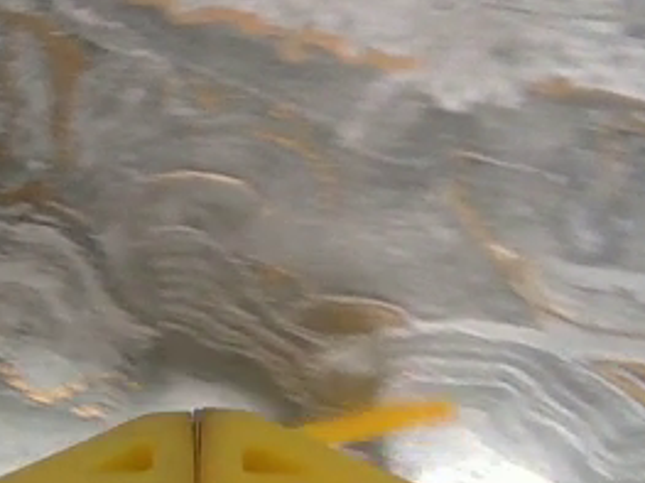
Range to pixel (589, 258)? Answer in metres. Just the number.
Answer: 0.150
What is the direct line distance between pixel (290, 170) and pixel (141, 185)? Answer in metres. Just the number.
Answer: 0.020
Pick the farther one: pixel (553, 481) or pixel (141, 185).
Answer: pixel (553, 481)
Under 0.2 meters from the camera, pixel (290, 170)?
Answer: Yes
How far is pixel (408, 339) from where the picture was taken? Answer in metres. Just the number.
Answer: 0.143
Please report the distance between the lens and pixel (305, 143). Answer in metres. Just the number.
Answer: 0.131
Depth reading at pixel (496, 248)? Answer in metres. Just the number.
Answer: 0.145
